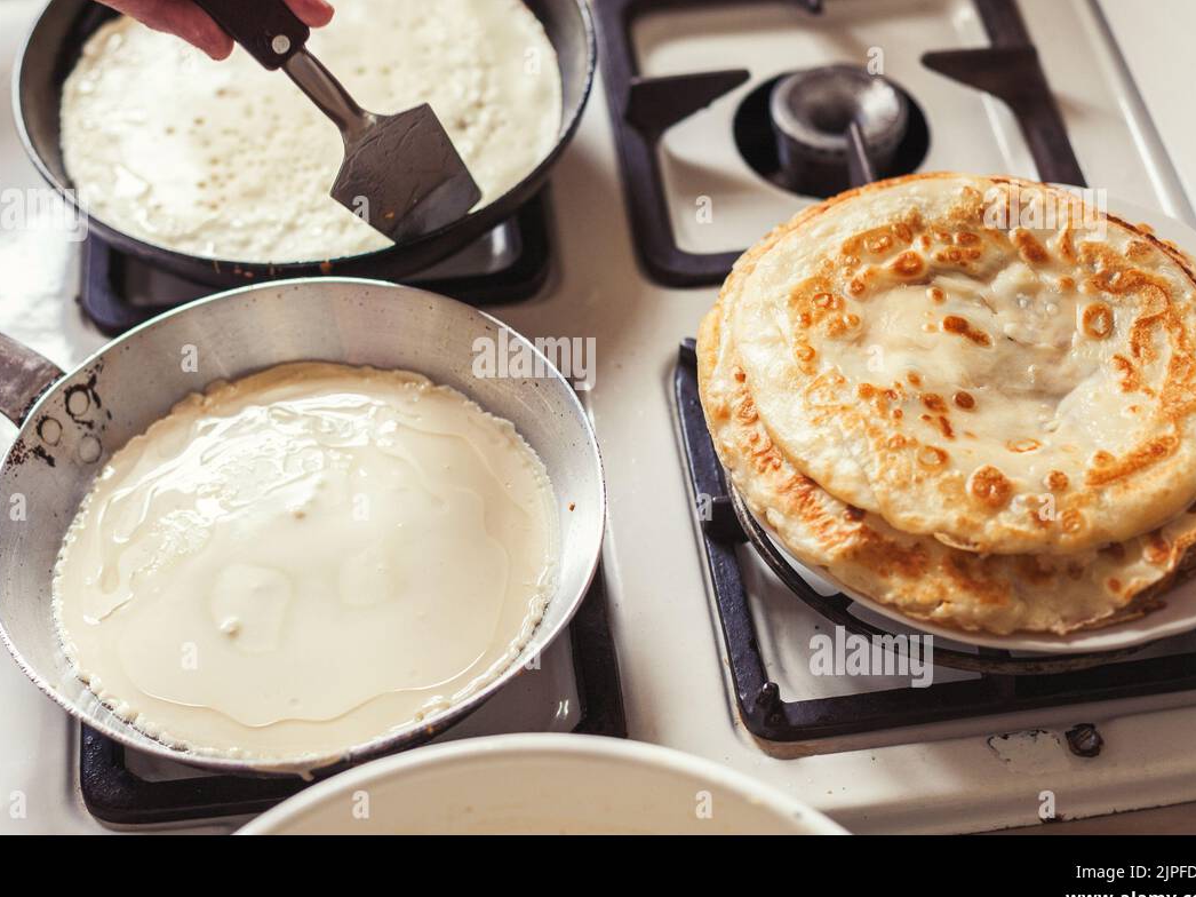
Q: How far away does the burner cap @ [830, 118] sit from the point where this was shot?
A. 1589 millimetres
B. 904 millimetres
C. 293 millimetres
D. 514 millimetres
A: B. 904 millimetres
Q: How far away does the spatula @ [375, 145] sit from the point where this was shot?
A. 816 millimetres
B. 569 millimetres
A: A. 816 millimetres
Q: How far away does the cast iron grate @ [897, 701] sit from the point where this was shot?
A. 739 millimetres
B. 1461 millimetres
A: A. 739 millimetres
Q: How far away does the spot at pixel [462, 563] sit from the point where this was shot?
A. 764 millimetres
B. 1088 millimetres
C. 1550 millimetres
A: A. 764 millimetres
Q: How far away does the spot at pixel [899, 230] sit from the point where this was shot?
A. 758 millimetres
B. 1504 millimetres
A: A. 758 millimetres
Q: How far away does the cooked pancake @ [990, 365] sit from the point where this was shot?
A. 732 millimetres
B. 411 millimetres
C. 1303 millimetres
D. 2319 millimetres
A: A. 732 millimetres
